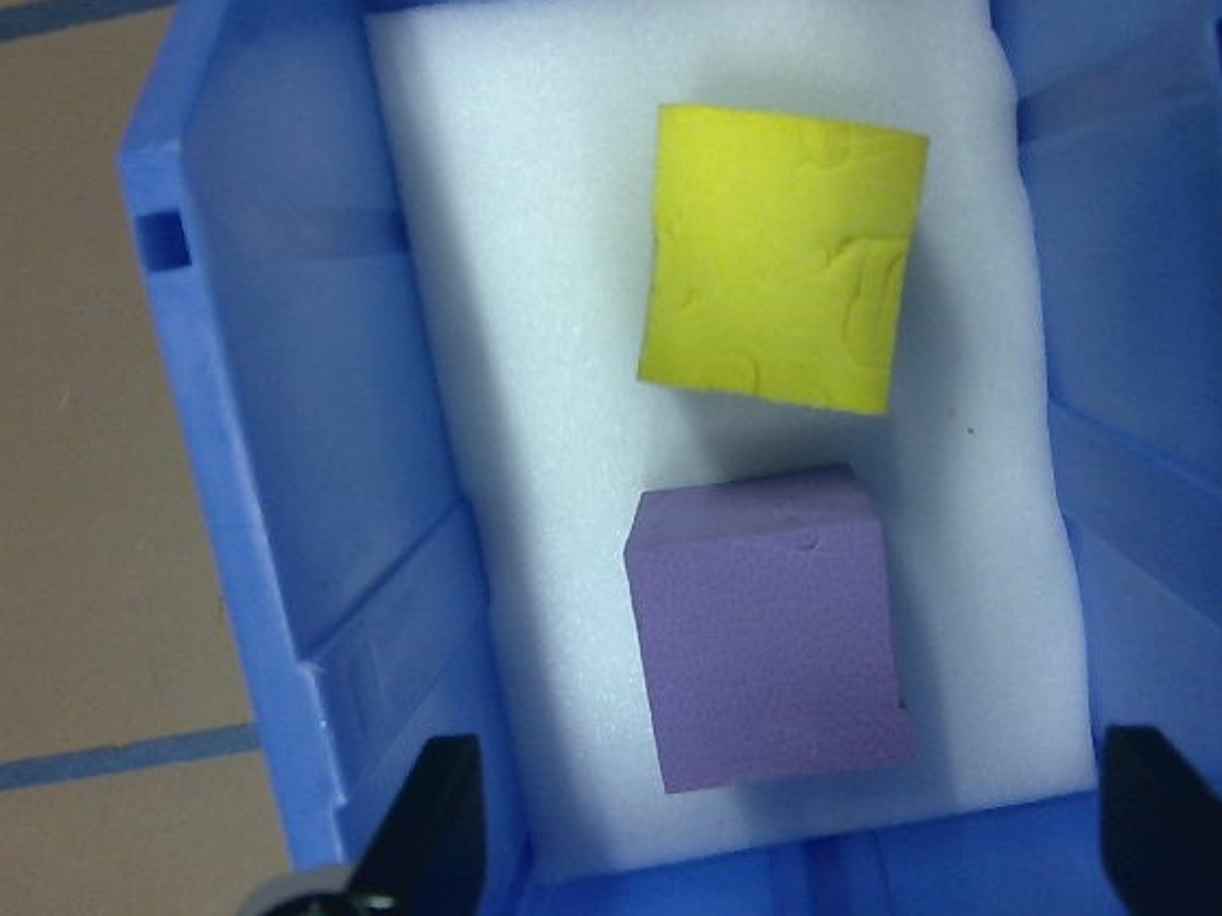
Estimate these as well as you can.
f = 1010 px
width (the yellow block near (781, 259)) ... 0.056m
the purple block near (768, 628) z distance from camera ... 0.236m
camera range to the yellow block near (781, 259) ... 0.223m
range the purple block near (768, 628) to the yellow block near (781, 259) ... 0.085m
